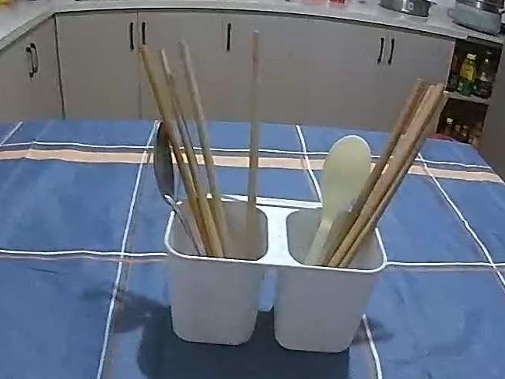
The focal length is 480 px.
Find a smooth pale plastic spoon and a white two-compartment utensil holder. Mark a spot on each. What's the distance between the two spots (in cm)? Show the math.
Smooth pale plastic spoon: pixel (348, 162), depth ≈ 34.3 cm
White two-compartment utensil holder: pixel (215, 296), depth ≈ 33.8 cm
Offset in the image plane ≈ 14.2 cm
Depth offset = 34.3 − 33.8 = 0.5 cm
Distance = √(offset in the image plane² + depth offset²) = √(14.2² + 0.5²) = 14.2 cm
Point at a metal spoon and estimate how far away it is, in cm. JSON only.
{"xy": [163, 159], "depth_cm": 34.1}
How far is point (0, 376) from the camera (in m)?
0.341
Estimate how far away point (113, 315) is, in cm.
39.8
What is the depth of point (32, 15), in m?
1.774
